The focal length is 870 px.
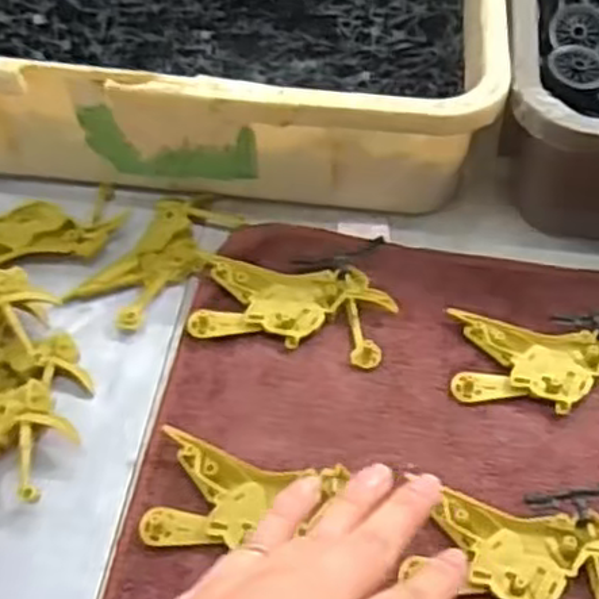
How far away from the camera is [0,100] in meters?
0.459

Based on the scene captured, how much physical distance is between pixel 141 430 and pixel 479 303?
0.180m

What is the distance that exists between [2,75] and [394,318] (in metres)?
0.232

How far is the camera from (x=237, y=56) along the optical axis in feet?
1.807

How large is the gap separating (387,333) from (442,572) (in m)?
0.153

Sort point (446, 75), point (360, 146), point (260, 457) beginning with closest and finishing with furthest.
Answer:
point (260, 457) → point (360, 146) → point (446, 75)

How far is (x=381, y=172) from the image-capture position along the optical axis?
0.472 metres

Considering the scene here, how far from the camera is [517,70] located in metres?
0.432

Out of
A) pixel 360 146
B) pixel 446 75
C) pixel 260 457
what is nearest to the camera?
pixel 260 457

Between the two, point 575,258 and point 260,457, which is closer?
point 260,457

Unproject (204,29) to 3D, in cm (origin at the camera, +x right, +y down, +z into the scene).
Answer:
(-6.2, -17.7, 55.9)

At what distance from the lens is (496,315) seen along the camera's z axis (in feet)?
1.468

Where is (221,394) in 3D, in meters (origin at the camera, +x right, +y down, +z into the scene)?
(-0.037, 0.045, 0.434)

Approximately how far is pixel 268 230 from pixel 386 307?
8.2 centimetres

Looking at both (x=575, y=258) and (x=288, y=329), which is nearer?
(x=288, y=329)

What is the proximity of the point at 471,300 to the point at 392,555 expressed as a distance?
0.582ft

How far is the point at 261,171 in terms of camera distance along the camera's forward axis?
0.488 meters

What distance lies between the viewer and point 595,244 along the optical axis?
1.617 feet

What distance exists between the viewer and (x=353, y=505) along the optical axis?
0.332m

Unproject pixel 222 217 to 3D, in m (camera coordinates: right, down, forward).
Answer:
(-0.044, -0.048, 0.506)

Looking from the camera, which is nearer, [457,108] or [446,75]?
[457,108]

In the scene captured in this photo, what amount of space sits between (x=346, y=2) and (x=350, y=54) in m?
0.047

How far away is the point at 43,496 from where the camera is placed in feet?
1.341
